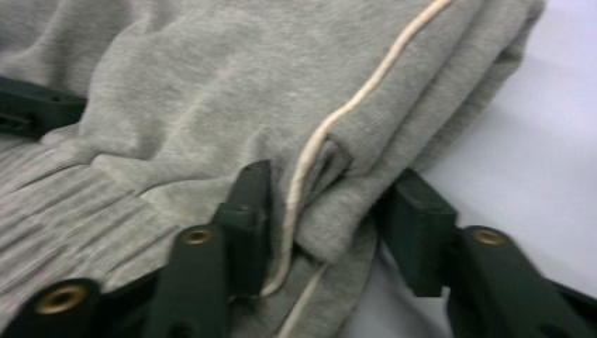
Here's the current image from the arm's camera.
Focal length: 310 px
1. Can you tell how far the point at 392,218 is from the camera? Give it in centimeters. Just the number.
7.7
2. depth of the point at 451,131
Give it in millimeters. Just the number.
92
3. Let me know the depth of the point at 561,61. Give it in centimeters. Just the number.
11.4
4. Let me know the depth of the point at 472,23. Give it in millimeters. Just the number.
75
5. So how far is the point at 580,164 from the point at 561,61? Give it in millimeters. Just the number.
42
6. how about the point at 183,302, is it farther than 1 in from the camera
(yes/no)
yes
